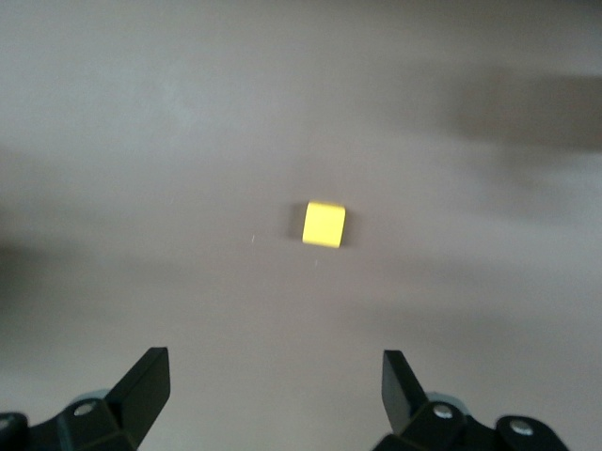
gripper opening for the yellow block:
5.1 cm
